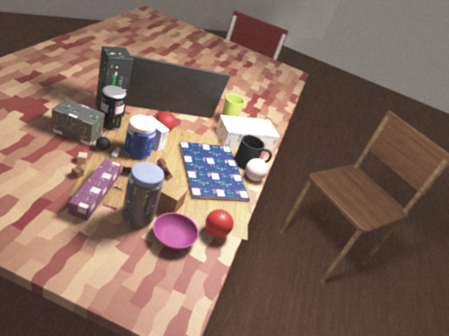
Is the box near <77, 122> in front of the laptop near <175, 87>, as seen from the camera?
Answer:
yep
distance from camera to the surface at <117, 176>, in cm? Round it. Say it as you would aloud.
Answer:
one hundred one centimetres
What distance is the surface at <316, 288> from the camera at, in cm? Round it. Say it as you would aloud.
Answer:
two hundred eleven centimetres
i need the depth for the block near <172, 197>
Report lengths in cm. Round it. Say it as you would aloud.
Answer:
ninety-four centimetres
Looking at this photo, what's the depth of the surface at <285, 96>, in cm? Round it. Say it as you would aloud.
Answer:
one hundred seventy-six centimetres
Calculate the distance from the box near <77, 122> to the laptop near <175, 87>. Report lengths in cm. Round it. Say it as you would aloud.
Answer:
thirty-five centimetres
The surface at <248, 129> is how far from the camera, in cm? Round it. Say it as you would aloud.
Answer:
one hundred twenty-nine centimetres
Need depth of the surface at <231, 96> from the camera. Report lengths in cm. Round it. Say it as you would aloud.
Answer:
one hundred thirty-six centimetres
